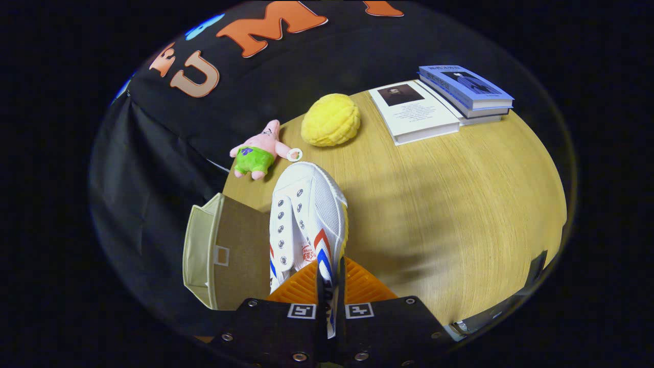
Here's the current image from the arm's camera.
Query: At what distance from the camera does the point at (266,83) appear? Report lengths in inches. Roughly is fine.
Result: 19 in
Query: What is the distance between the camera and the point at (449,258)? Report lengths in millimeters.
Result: 191 mm
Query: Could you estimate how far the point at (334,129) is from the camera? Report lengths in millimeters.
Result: 344 mm
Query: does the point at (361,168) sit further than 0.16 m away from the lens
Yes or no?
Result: yes
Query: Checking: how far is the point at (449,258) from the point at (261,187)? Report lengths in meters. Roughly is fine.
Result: 0.50 m
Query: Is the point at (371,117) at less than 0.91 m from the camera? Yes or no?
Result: yes
